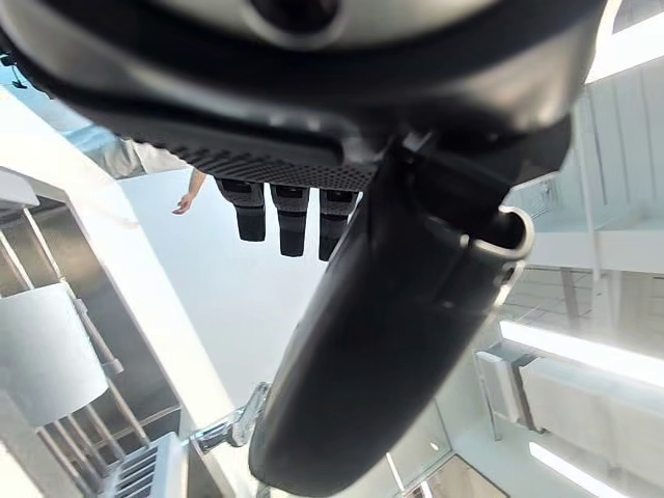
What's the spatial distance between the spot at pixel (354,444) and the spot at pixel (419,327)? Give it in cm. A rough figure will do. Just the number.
4
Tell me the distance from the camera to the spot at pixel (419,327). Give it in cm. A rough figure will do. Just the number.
8
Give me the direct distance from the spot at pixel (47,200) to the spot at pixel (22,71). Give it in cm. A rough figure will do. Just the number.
49
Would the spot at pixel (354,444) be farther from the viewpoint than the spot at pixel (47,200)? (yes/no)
no
